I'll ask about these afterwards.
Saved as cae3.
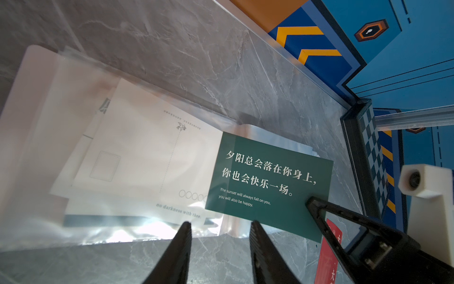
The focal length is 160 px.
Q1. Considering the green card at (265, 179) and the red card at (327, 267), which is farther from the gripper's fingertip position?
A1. The red card.

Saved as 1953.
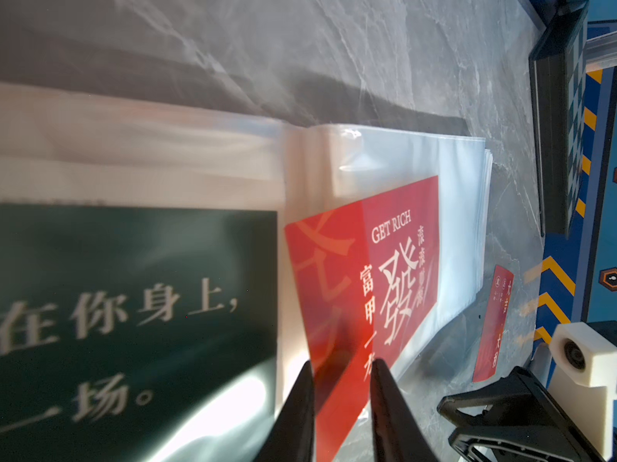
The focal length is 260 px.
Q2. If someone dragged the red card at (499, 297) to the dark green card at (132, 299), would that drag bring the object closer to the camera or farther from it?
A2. Closer.

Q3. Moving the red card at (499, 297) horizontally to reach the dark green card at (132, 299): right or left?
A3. Left.

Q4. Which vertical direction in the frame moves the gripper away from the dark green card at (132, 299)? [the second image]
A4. Down.

